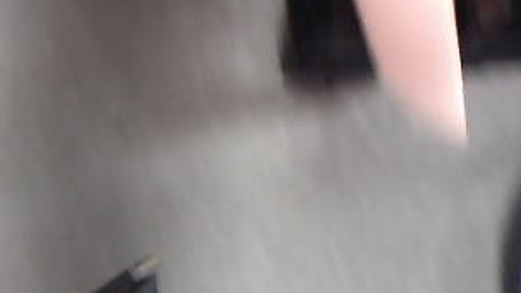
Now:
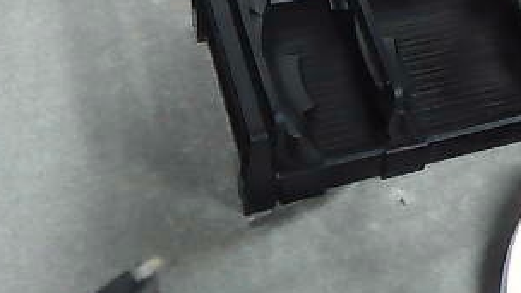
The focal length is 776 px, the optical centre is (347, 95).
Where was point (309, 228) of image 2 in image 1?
[350, 121]
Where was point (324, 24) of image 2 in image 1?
out of view
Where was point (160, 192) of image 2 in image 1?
[191, 42]
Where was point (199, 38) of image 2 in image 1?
out of view
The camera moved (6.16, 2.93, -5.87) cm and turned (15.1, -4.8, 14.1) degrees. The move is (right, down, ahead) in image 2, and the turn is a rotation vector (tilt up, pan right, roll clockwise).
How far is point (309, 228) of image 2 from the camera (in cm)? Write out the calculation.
In image 1: (350, 121)
Lens distortion: small
With the camera's turn undone = (350, 121) rotated by (-15.1, 4.8, -14.1) degrees = (449, 321)
Shift in x = 449 - 309 = 140 px
Pixels from centre = 449 - 347 = 102 px
Depth = (focal length · move right - pixels from centre · move ahead) / shift = (776 · 6.16 - 102 · (-5.87)) / 140 = (4780.16 - (-598.74)) / 140 = 5378.9 / 140 = 38.4 cm
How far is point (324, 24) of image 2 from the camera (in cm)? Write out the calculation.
In image 1: out of view, so can't triangulate
Depth ≈ 44.7 cm
